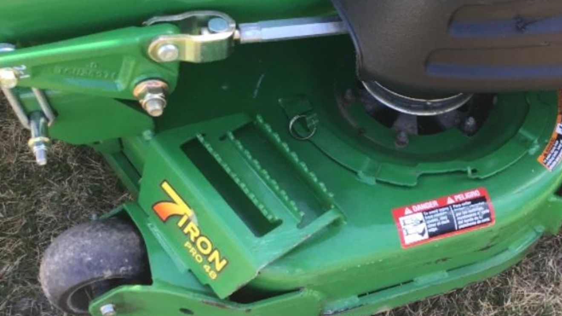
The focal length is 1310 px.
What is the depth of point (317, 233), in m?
1.727
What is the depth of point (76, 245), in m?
1.755
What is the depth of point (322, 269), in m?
1.727
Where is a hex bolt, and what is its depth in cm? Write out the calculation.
Pixel: (39, 137)
Opposite edges: (37, 111), (41, 165)
Size in the image = sqrt((41 - 37)^2 + (165 - 111)^2) = 54 px
Real size: about 6.9 cm
Distance = focal length * real size / size in the image = 1310 * 6.9 / 54 = 167.4 cm
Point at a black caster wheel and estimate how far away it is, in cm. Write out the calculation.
Pixel: (92, 262)
Opposite edges: (42, 288), (142, 238)
Size in the image = sqrt((142 - 42)^2 + (288 - 238)^2) = 112 px
Real size: about 15.0 cm
Distance = focal length * real size / size in the image = 1310 * 15.0 / 112 = 175.4 cm
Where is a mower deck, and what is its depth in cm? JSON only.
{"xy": [340, 193], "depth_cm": 176.5}
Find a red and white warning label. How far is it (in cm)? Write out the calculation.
Pixel: (443, 217)
Opposite edges: (398, 228), (491, 205)
Size in the image = sqrt((491 - 398)^2 + (228 - 205)^2) = 96 px
Real size: about 13.0 cm
Distance = focal length * real size / size in the image = 1310 * 13.0 / 96 = 177.4 cm
